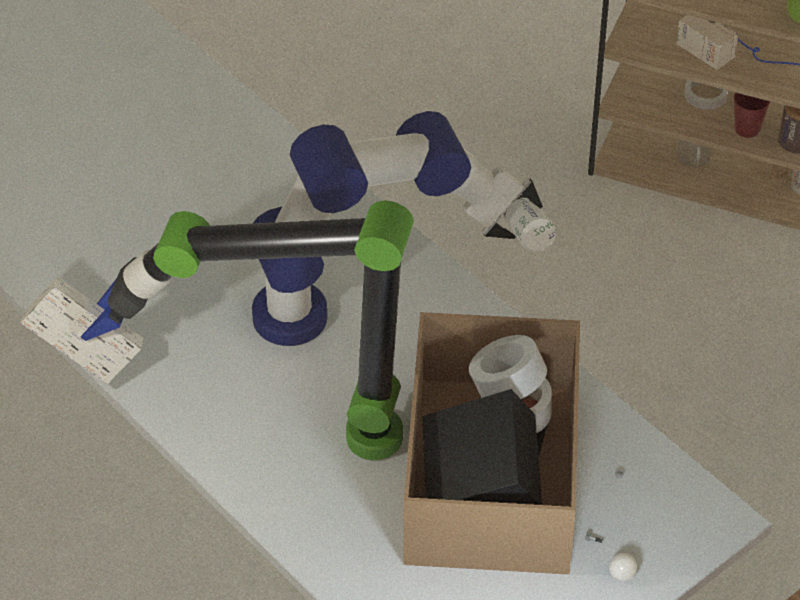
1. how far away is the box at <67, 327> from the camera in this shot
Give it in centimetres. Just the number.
365
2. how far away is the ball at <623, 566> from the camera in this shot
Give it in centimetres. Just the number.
348
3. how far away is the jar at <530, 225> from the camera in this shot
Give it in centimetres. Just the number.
385
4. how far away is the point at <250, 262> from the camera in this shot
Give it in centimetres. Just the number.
396
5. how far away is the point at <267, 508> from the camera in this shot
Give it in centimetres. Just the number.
360
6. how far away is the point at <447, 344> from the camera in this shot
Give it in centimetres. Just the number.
370
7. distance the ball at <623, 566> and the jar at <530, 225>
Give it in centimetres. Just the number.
67
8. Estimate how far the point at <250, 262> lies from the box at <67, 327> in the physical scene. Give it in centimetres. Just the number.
43
